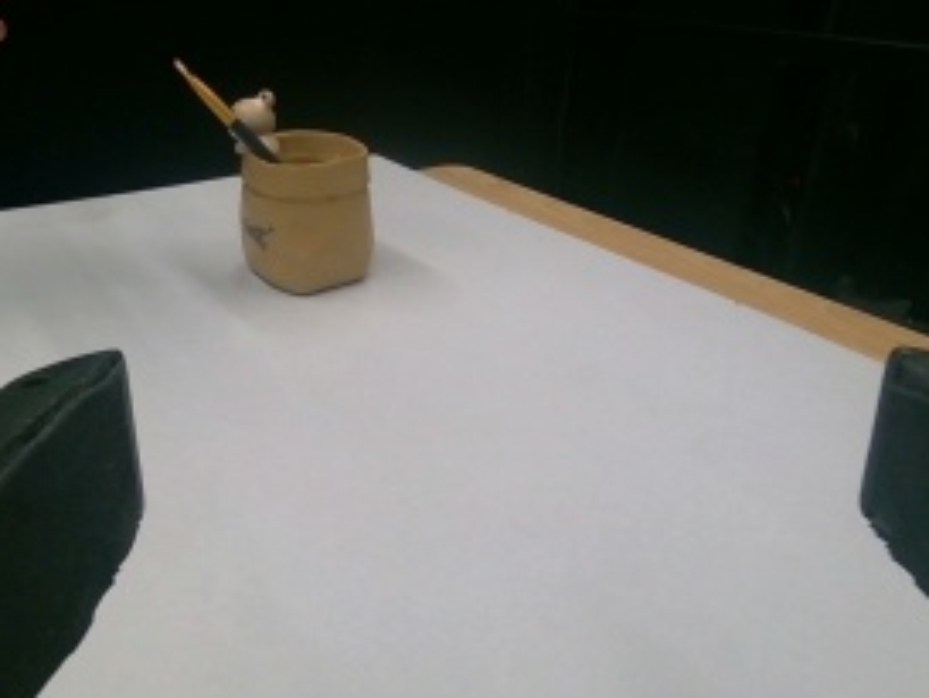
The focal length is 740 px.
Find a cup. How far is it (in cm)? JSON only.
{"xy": [304, 192], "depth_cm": 39.9}
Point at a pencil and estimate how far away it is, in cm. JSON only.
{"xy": [260, 144], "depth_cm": 41.7}
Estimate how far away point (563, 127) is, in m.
1.588
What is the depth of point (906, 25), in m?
1.598
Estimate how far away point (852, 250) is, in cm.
183.4
